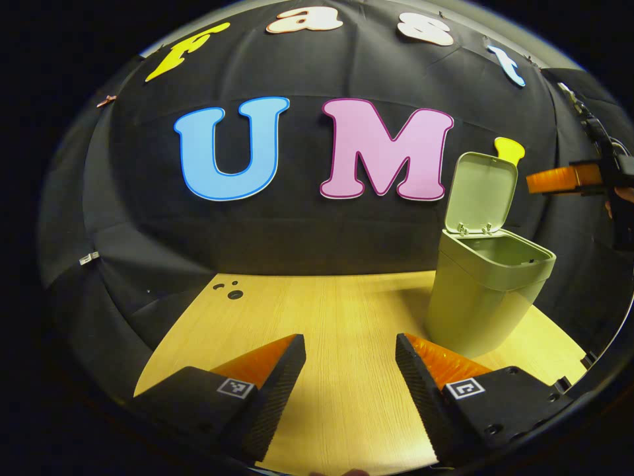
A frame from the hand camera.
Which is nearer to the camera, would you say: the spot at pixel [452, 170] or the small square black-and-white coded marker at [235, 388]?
The small square black-and-white coded marker at [235, 388].
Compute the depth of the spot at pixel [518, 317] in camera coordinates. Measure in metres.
0.248 m.
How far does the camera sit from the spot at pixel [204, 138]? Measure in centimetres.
44.5 cm.
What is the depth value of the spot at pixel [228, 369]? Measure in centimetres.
8.8 cm.
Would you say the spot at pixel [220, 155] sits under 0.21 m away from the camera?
No.
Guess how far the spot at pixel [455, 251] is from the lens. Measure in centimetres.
31.7 cm.
